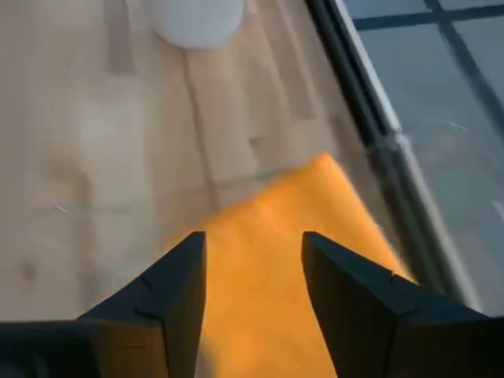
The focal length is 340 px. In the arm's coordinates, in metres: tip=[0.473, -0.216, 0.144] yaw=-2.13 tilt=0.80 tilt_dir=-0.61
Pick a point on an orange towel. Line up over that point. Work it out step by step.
Orange towel: at (287, 275)
Going straight down, the gripper lands at: (234, 301)
Error right in the image ~ 0.037 m
Error up in the image ~ 0.018 m
Image right, in the arm's axes = (cos(yaw), sin(yaw)) = (cos(-2.13), sin(-2.13)) = (-0.531, -0.848)
Image up, in the arm's axes = (-sin(yaw), cos(yaw)) = (0.848, -0.531)
Move = error right * image right + error up * image up = 0.037 * (-0.531, -0.848) + 0.018 * (0.848, -0.531) = (-0.004, -0.041) m
Goal = tip + move = (0.473, -0.216) + (-0.004, -0.041) = (0.469, -0.257) m
Distance to move = sqrt((-0.004)**2 + (-0.041)**2) = 0.041 m
Lined up before the move (within 0.02 m)? 0.041 >= 0.02, so no
